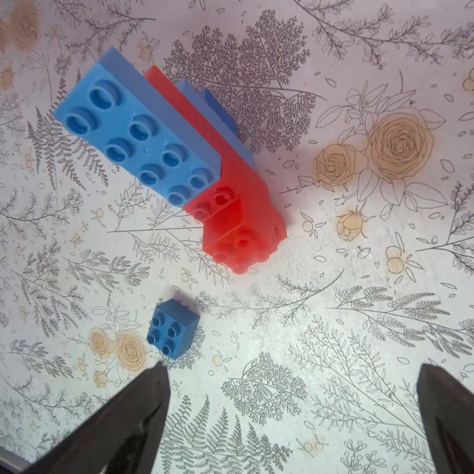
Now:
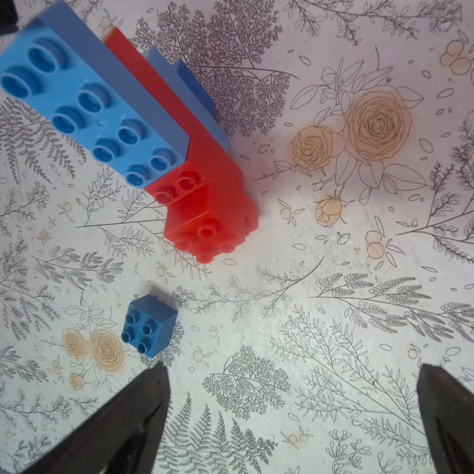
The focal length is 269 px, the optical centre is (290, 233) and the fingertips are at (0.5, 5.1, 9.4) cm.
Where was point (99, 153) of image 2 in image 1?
[144, 177]
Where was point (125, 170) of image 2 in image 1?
[166, 191]
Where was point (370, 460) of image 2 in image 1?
[385, 472]
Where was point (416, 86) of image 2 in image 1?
[439, 108]
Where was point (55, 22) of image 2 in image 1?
[112, 66]
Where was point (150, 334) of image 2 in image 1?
[174, 337]
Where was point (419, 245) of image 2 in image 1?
[439, 262]
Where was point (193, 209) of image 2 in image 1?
[228, 223]
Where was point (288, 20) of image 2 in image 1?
[316, 44]
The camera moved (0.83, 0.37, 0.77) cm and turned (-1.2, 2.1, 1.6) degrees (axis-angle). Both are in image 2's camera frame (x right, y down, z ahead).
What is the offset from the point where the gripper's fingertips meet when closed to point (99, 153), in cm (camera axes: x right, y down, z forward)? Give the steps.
Same point in image 1: (144, 177)
Lens distortion: small
Without the rotation = (144, 177) rotated by (1.2, -2.1, -1.6) degrees = (129, 174)
Shift in x = 129 - 99 = 30 px
Pixels from centre = 129 - 290 = -161 px
Depth = (focal length * move right - pixels from centre * move ahead) / shift = (269 * 0.83 - (-161) * 0.77) / 30 = (223.27 - (-123.97)) / 30 = 347.24 / 30 = 11.6 cm
Right of the camera ≈ -8.3 cm
Down from the camera ≈ -3.2 cm
Offset = (right, down, depth) - fingertips = (-8.3, -3.2, 11.6) - (0.5, 5.1, 9.4) = (-8.8, -8.3, 2.2) cm
Between the fingers? no
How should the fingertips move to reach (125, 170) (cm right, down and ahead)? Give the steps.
Same point in image 1: (166, 191)
Lens distortion: small
Without the rotation = (166, 191) rotated by (1.2, -2.1, -1.6) degrees = (152, 188)
Shift in x = 152 - 125 = 27 px
Pixels from centre = 152 - 290 = -138 px
Depth = (focal length * move right - pixels from centre * move ahead) / shift = (269 * 0.83 - (-138) * 0.77) / 27 = (223.27 - (-106.26)) / 27 = 329.53 / 27 = 12.2 cm
Right of the camera ≈ -7.5 cm
Down from the camera ≈ -2.7 cm
Offset = (right, down, depth) - fingertips = (-7.5, -2.7, 12.2) - (0.5, 5.1, 9.4) = (-8.0, -7.8, 2.8) cm
Between the fingers? no
